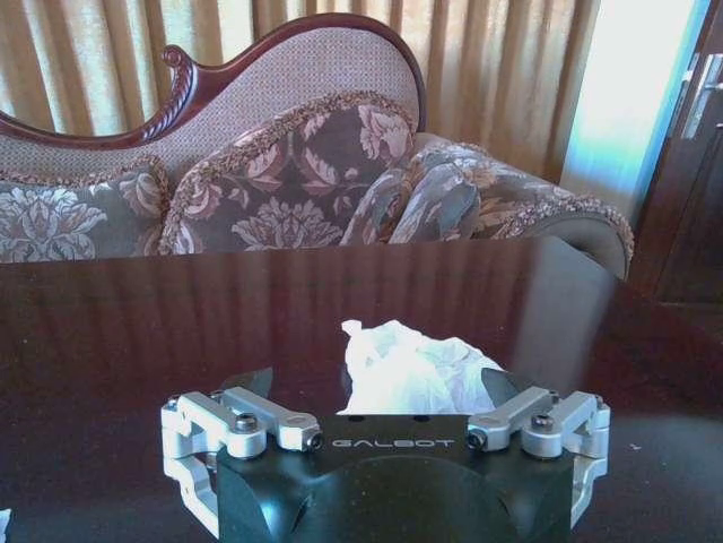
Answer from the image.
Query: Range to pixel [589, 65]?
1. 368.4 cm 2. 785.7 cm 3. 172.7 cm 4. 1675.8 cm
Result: 3.
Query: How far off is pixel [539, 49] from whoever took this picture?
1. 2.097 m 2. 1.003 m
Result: 1.
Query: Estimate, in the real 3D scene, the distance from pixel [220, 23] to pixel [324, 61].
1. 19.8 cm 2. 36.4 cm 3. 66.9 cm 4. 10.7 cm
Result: 3.
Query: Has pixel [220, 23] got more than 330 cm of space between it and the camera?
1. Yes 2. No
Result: 2.
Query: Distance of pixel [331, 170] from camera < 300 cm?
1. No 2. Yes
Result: 2.
